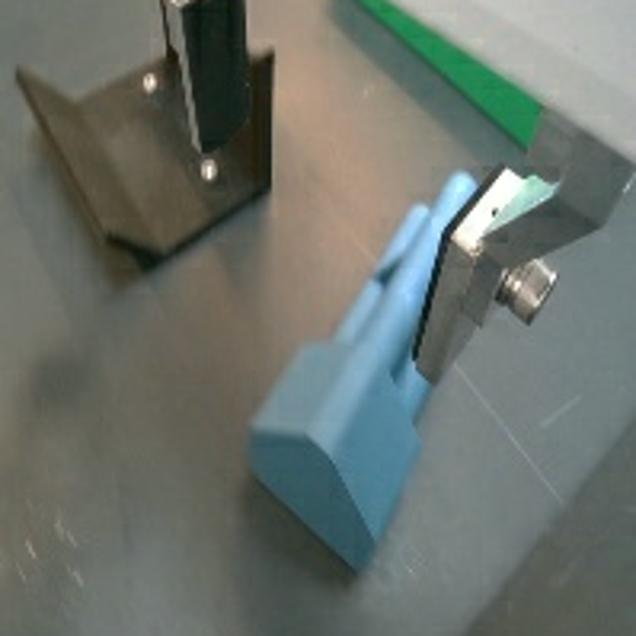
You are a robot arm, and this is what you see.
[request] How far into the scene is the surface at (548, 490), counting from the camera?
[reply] 9.7 inches
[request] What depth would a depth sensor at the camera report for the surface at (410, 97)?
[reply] 14.4 inches
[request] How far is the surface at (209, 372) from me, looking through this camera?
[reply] 10.1 inches
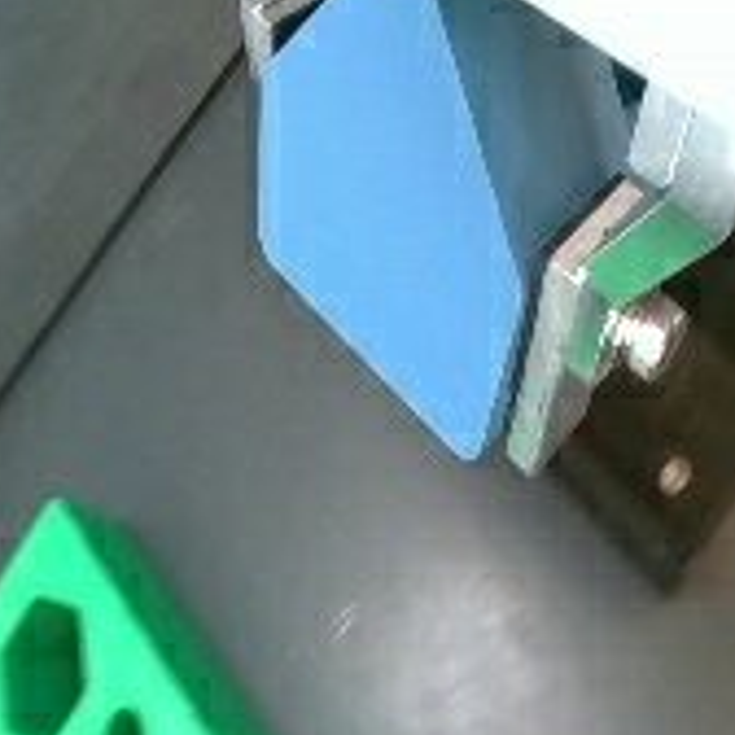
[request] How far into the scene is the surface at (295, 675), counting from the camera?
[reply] 12.6 inches
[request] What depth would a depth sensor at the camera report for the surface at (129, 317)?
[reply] 16.0 inches
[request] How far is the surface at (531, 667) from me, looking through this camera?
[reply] 11.4 inches
